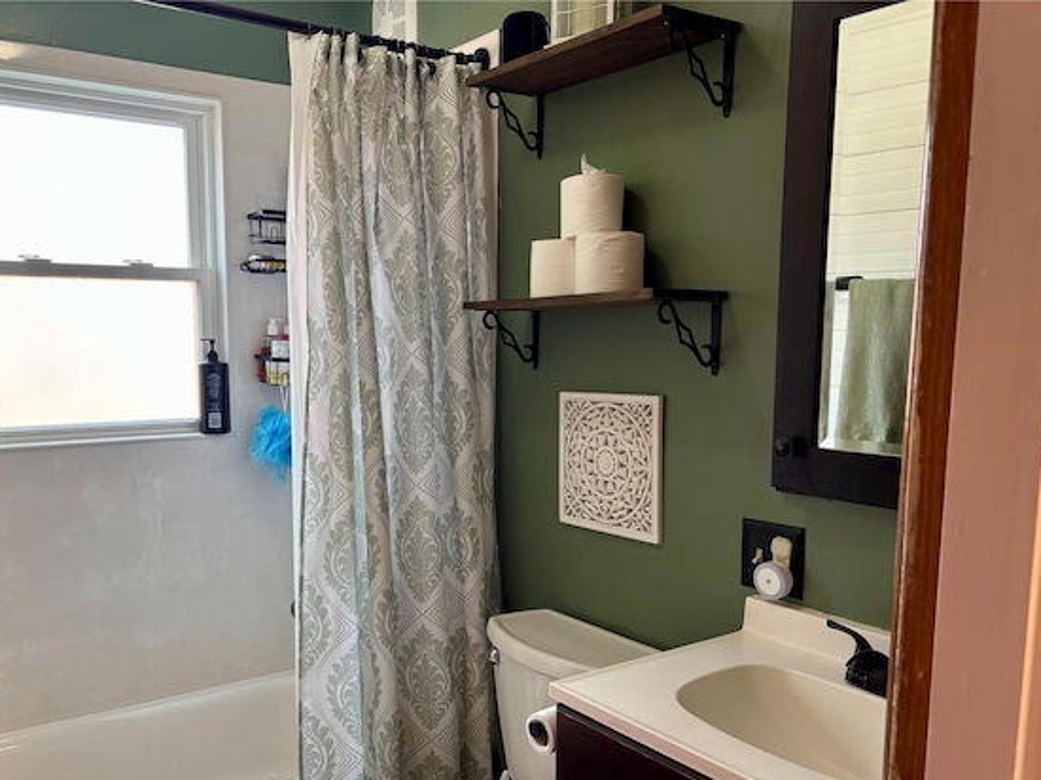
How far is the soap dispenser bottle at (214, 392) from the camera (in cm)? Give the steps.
Opposite edges: (213, 338), (214, 434)
Physical span ≈ 31.4 cm
Span in the image = √((214 − 213)² + (434 − 338)²) = 96 px
Focal length ≈ 870 px
Distance = focal length × physical span ÷ span in the image = 870 × 31.4 ÷ 96 = 284.6 cm
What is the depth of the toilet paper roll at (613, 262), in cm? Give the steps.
Opposite edges: (574, 263), (644, 263)
Physical span ≈ 14.2 cm
Span in the image = 644 − 574 = 70 px
Distance = focal length × physical span ÷ span in the image = 870 × 14.2 ÷ 70 = 176.5 cm
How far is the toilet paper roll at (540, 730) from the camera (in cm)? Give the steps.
Opposite edges: (544, 707), (543, 754)
Physical span ≈ 8.0 cm
Span in the image = √((544 − 543)² + (754 − 707)²) = 47 px
Distance = focal length × physical span ÷ span in the image = 870 × 8.0 ÷ 47 = 148.1 cm
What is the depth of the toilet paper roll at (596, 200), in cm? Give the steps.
Opposite edges: (592, 171), (592, 232)
Physical span ≈ 12.8 cm
Span in the image = 232 − 171 = 61 px
Distance = focal length × physical span ÷ span in the image = 870 × 12.8 ÷ 61 = 182.6 cm
